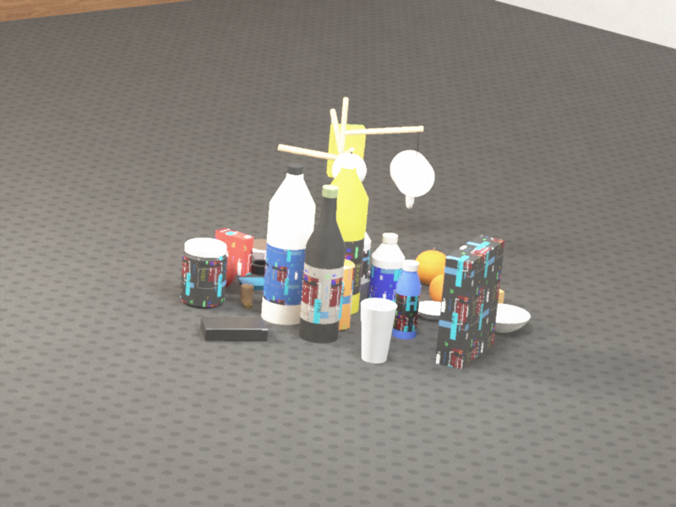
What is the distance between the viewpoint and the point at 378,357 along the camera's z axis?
13.459 feet

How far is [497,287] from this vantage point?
4.21 meters

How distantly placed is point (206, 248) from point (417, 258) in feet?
1.64

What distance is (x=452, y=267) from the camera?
406.4 cm

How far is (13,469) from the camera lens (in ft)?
11.55

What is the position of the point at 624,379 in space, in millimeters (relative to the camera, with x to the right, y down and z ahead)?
(542, 239, 4129)

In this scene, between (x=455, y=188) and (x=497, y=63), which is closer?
(x=455, y=188)

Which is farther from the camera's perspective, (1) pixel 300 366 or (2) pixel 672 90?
(2) pixel 672 90

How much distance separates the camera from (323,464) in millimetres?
3640

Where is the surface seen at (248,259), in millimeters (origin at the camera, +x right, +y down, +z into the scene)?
(-184, 13, 4519)

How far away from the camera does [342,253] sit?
4144 mm

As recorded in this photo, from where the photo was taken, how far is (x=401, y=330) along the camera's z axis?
4.24 meters

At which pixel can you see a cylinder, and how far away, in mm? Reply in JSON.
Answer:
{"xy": [246, 293], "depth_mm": 4360}

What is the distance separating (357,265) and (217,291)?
0.925 feet

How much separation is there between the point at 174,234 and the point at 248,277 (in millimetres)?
327

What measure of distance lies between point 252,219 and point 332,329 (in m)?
0.77

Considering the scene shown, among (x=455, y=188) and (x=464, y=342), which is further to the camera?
(x=455, y=188)

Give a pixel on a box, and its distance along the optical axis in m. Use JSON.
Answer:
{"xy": [237, 249], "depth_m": 4.509}

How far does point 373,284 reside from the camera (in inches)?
172.60
